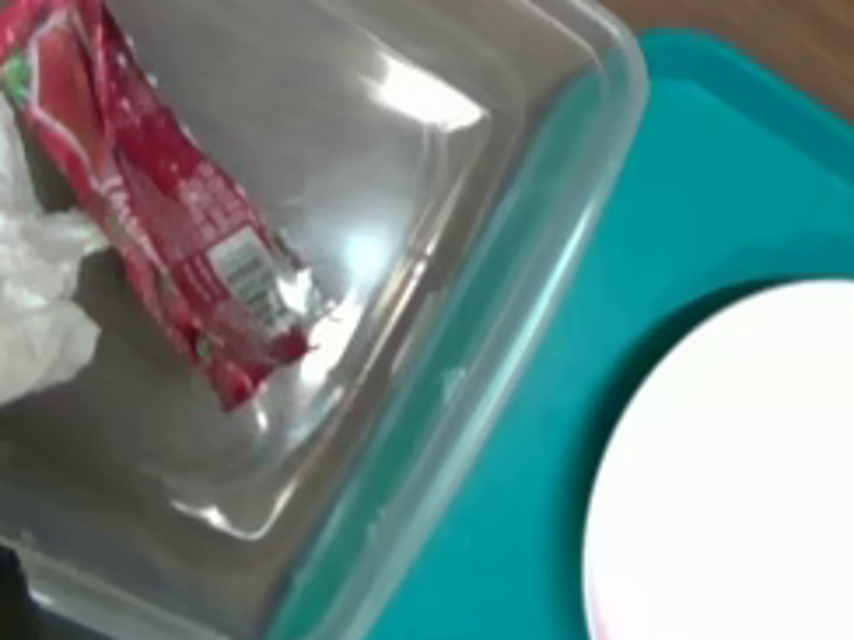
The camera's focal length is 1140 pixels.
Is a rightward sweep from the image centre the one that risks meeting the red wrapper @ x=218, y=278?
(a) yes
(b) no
(b)
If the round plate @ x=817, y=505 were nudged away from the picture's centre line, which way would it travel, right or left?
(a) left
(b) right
(b)
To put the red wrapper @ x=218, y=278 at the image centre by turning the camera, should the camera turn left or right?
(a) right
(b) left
(b)
